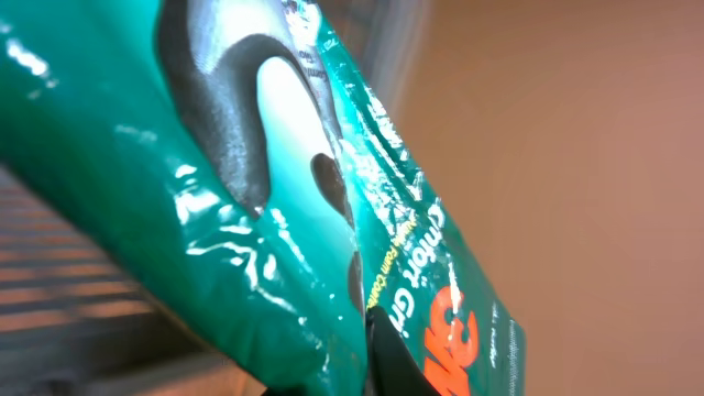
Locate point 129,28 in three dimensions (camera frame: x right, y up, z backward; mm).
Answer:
(-38, 29, -61)

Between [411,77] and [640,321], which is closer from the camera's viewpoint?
[640,321]

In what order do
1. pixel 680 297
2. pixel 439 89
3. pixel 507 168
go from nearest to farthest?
pixel 680 297
pixel 507 168
pixel 439 89

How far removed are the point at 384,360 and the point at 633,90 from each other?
1.494 feet

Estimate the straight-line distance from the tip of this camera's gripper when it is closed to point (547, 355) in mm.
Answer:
406

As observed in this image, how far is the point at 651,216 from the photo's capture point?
1.190 feet

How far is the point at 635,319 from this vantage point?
1.191 feet

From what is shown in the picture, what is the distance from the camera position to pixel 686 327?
34.2 cm

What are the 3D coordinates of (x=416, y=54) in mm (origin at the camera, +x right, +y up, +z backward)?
(93, 213, -524)

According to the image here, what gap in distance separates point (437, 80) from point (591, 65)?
0.18m

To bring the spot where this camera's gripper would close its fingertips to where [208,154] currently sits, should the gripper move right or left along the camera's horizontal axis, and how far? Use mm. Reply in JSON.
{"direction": "left", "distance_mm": 25}

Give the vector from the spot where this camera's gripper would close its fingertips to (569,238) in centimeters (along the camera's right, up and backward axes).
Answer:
(24.5, -1.1, -30.5)

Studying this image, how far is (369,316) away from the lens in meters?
0.08

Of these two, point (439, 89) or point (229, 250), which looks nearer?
point (229, 250)

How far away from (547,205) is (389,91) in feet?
0.89

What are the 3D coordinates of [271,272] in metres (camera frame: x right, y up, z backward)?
(-0.015, -0.013, -0.064)

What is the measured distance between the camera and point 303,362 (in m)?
0.06

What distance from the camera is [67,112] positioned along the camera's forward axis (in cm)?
5.1

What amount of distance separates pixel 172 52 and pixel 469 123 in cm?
45.5

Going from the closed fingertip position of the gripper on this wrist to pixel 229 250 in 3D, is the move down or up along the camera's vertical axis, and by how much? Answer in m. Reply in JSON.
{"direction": "up", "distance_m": 0.025}

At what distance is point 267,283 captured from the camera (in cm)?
6.3

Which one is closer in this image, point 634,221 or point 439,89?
point 634,221

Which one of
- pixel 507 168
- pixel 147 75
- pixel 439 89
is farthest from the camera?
pixel 439 89

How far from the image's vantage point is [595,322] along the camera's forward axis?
381 millimetres

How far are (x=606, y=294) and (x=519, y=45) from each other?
1.014 feet

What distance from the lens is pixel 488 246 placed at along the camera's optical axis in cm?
44.8

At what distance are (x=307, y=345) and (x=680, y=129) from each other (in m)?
0.46
